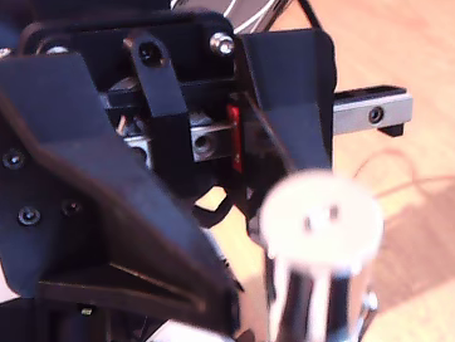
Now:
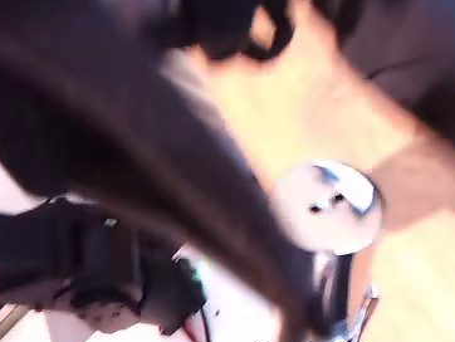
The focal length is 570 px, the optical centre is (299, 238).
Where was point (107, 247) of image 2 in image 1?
[82, 335]
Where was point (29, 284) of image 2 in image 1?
out of view
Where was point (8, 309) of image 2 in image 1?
out of view
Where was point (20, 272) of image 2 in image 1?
out of view
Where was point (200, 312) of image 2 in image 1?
out of view
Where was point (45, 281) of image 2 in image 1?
out of view
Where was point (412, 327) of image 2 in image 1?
out of view
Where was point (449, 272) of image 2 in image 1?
out of view
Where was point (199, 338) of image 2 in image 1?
out of view
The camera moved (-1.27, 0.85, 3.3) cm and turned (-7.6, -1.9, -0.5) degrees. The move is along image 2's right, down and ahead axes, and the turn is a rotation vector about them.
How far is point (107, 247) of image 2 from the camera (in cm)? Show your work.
In image 1: (82, 335)
Lens distortion: small
Without the rotation = (82, 335) rotated by (7.6, 1.9, 0.5) degrees = (106, 256)
Shift in y = 256 - 247 = 9 px, too small to triangulate
Depth ≈ 42.5 cm
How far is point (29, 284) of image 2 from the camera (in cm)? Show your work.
In image 1: out of view, so can't triangulate
Depth ≈ 39.1 cm
